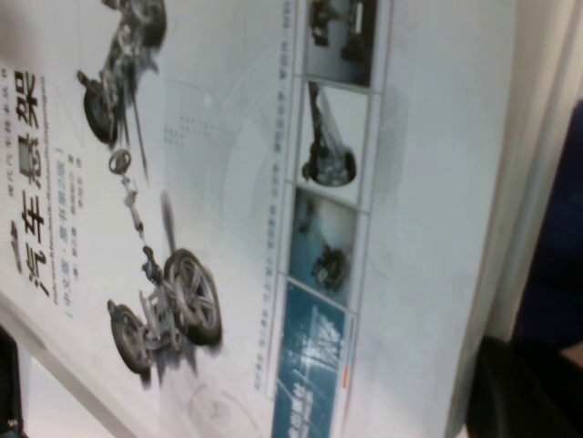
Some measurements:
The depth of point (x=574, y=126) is 10.8 cm.
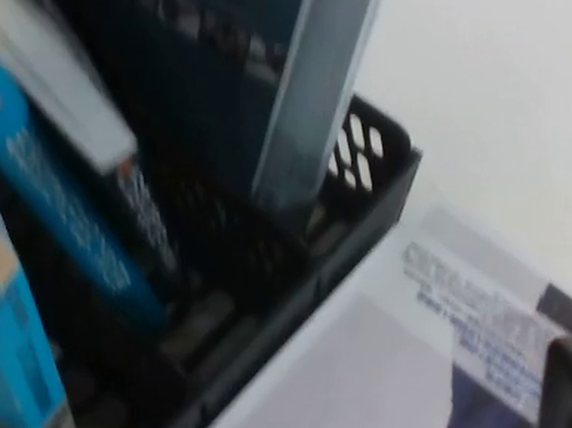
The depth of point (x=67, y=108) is 26.1 cm.
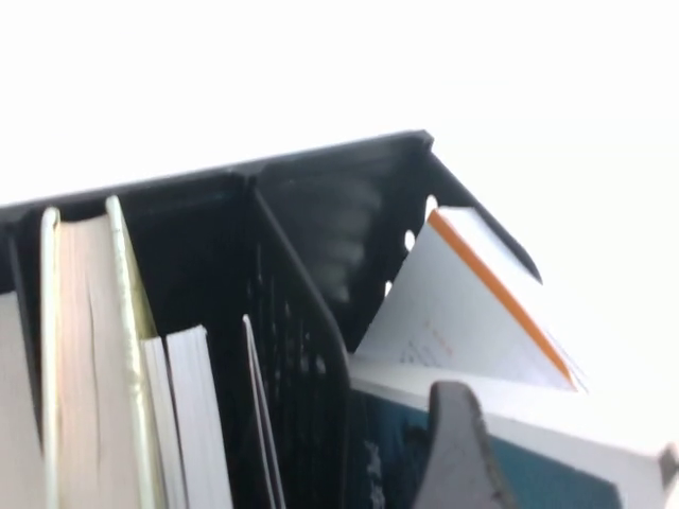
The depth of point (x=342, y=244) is 29.5 cm.
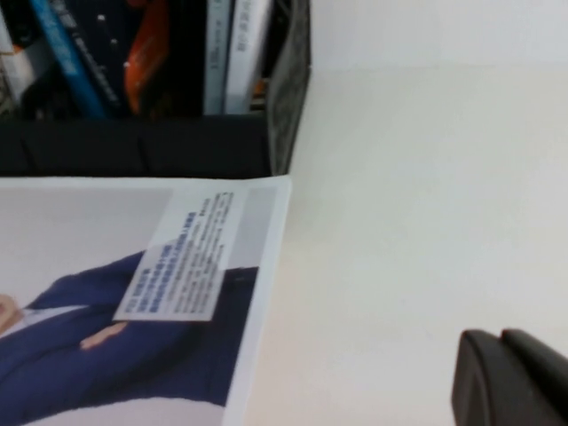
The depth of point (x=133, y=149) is 34.8 cm.
